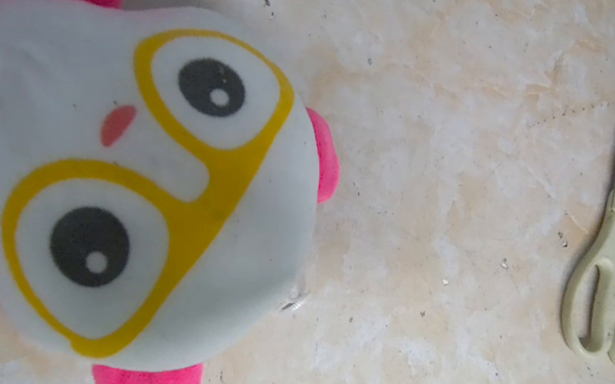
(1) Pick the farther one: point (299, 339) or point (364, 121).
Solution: Point (364, 121) is further.
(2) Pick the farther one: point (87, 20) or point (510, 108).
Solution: Point (510, 108) is further.
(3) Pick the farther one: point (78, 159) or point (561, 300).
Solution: Point (561, 300) is further.
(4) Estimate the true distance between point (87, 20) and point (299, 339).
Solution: Looks like 0.147 m.
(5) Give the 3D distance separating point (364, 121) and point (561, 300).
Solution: ~0.172 m
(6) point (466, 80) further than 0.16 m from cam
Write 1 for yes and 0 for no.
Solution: 1
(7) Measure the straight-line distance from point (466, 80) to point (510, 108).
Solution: I get 0.037 m.
